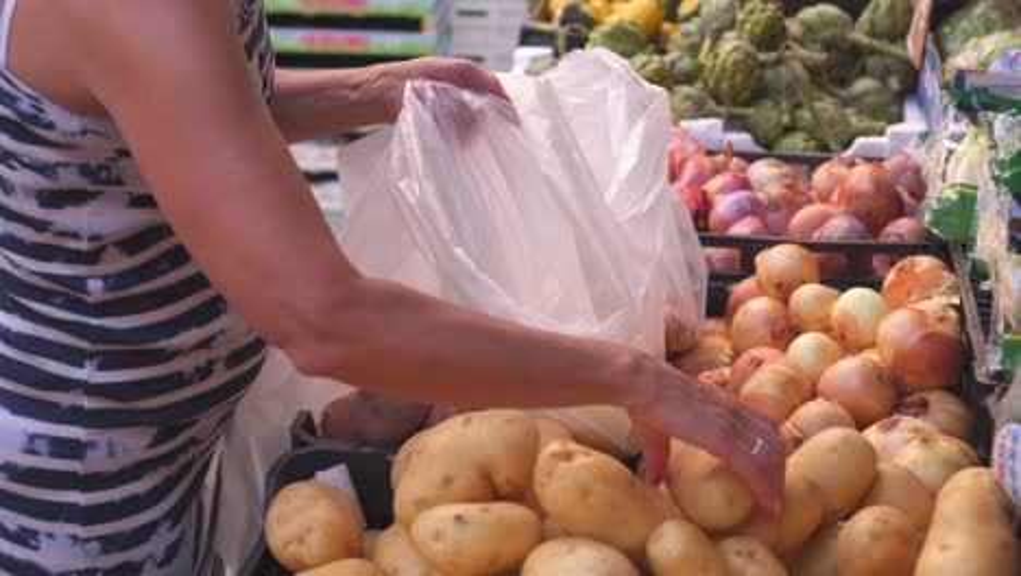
need width of the crumpled plastic bag seen at column 535, row 208
0.3 m

Tell me the distance from the camera to the onion seen at column 921, row 350.
1.6 m

If you stretched a string from the red onion seen at column 869, row 195 straight to the artichoke seen at column 731, row 73, how long would it be?
0.6 m

With the gripper opened to 0.2 m, will the artichoke seen at column 731, row 73 fit between the fingers? Write 1 for yes and 0 for no.
1

